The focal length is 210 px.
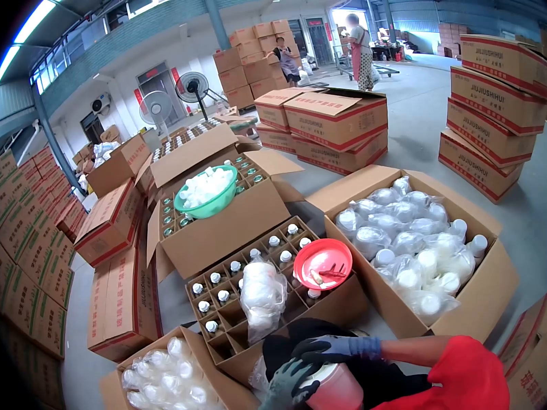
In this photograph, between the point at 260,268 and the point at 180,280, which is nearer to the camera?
the point at 260,268

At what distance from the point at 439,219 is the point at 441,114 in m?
2.415

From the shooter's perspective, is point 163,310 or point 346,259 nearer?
point 346,259

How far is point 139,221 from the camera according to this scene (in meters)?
1.587

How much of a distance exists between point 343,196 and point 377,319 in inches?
24.40

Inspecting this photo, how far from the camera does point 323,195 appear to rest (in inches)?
43.58

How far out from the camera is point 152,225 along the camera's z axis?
121.6 cm

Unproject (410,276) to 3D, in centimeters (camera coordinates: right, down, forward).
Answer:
(47.8, 25.7, 59.5)

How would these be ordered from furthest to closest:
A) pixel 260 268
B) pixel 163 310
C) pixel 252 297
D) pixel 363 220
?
1. pixel 163 310
2. pixel 363 220
3. pixel 260 268
4. pixel 252 297

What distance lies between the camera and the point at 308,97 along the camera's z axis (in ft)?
5.077

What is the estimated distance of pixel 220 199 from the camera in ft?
3.062

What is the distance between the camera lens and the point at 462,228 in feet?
2.065

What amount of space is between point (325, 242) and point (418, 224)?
1.404ft

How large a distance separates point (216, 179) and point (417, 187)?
110.3 centimetres

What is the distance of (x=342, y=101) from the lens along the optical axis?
123.2cm

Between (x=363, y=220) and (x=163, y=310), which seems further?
(x=163, y=310)

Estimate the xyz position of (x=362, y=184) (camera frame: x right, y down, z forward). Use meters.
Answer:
(0.459, -0.107, 1.019)

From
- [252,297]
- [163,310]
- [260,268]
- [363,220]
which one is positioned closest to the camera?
[252,297]

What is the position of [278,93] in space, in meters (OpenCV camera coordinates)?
(0.034, -1.202, 2.039)

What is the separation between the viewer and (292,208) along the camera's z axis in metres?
1.517

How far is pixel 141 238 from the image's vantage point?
149.5 centimetres

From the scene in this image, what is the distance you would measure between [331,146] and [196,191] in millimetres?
943

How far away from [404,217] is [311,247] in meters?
0.452
